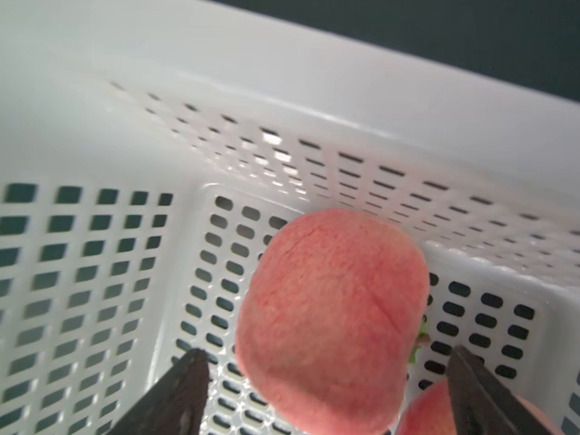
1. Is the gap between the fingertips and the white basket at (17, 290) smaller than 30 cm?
yes
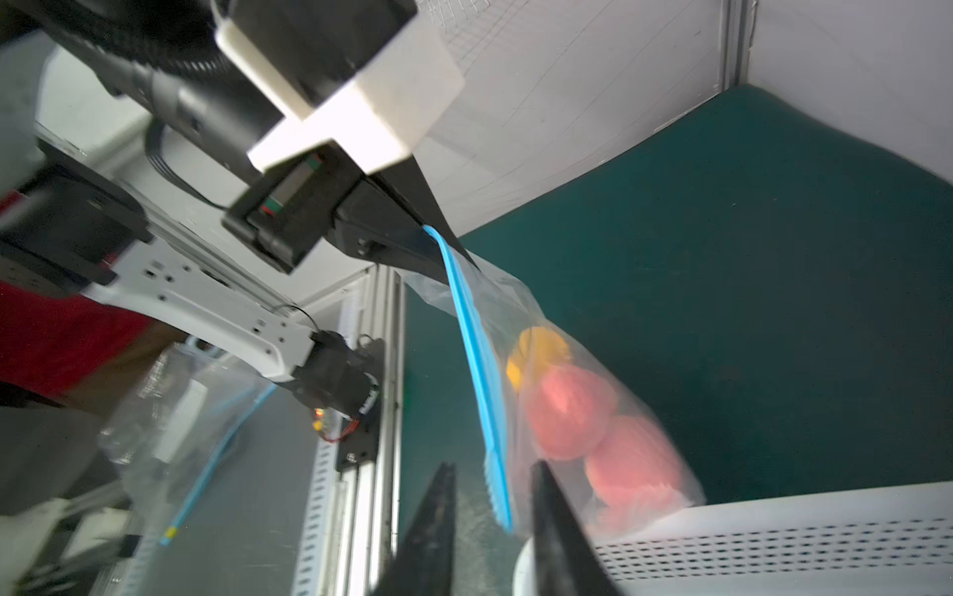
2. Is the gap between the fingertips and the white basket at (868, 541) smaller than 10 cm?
no
